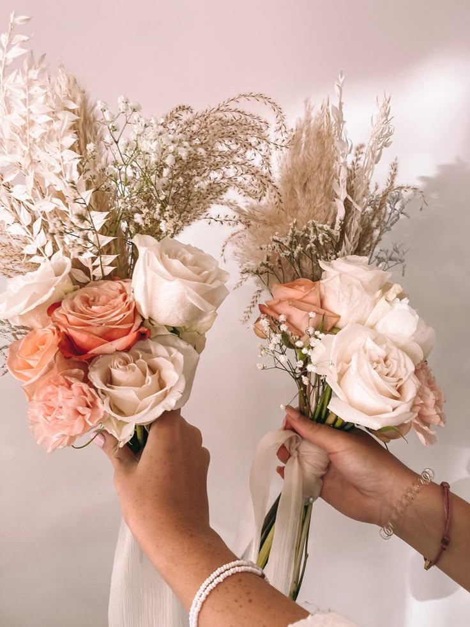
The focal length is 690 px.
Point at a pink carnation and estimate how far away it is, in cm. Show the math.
Position in the image: (64, 410)
Opposite edges: (39, 445), (83, 374)
Apparent size = √((83 − 39)² + (445 − 374)²) = 84 px
Physical size ≈ 5.2 cm
Depth = focal length × physical size / apparent size = 690 × 5.2 / 84 = 42.7 cm
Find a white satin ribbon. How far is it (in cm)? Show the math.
Position in the image: (289, 500)
Opposite edges: (274, 586), (292, 431)
Apparent size = √((292 − 274)² + (586 − 431)²) = 156 px
Physical size ≈ 11.7 cm
Depth = focal length × physical size / apparent size = 690 × 11.7 / 156 = 51.7 cm
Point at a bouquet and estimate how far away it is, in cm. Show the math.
Position in the image: (331, 317)
Opposite edges: (293, 597), (343, 79)
Apparent size = √((343 − 293)² + (597 − 79)²) = 520 px
Physical size ≈ 37.7 cm
Depth = focal length × physical size / apparent size = 690 × 37.7 / 520 = 50.0 cm
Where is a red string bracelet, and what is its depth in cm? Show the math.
Position in the image: (446, 527)
Opposite edges: (428, 569), (448, 484)
Apparent size = √((448 − 428)² + (569 − 484)²) = 87 px
Physical size ≈ 6.4 cm
Depth = focal length × physical size / apparent size = 690 × 6.4 / 87 = 50.8 cm
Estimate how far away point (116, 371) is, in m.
0.44
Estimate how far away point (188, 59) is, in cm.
63.5
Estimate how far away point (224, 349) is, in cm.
66.3
